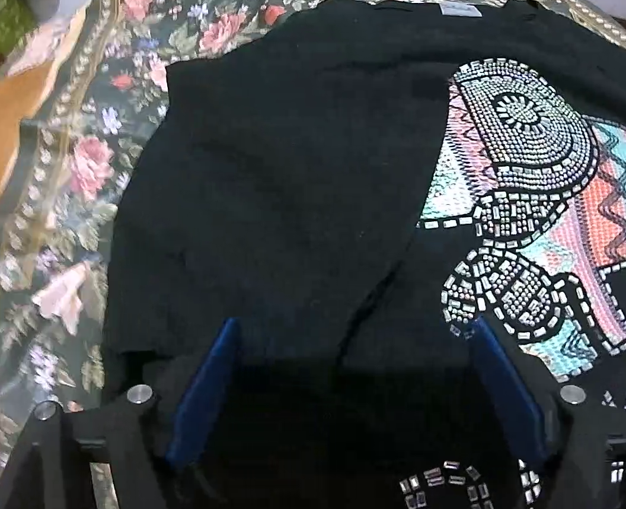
Estimate the distance from the camera to the spot at pixel [319, 65].
By my estimate, the spot at pixel [319, 65] is 16.7 cm from the camera.
I'd like the distance from the camera to the spot at pixel [558, 486].
From the lens, the spot at pixel [558, 486] is about 4.1 cm away.
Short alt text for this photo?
Gripper over an embellished black top on floral fabric
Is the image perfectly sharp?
No, it looks a bit soft and grainy, especially in the dark areas.
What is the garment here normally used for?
It is worn as clothing on the upper body.
Which of the black T-shirt at pixel [296, 176] and the spot at pixel [200, 442] is the camera farther from?
Of the black T-shirt at pixel [296, 176] and the spot at pixel [200, 442], the more distant from the viewpoint is the black T-shirt at pixel [296, 176].
